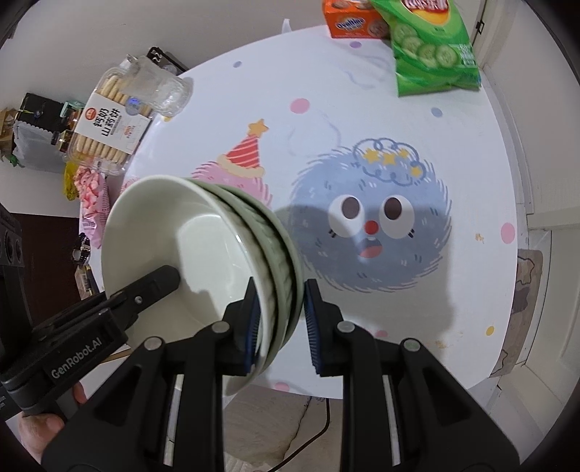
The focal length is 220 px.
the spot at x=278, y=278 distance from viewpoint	9.0 cm
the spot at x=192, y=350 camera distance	6.3 cm
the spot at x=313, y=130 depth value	24.6 cm
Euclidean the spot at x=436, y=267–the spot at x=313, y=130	21.0 cm
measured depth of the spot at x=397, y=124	21.0 cm
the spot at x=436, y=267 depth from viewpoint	19.2 cm
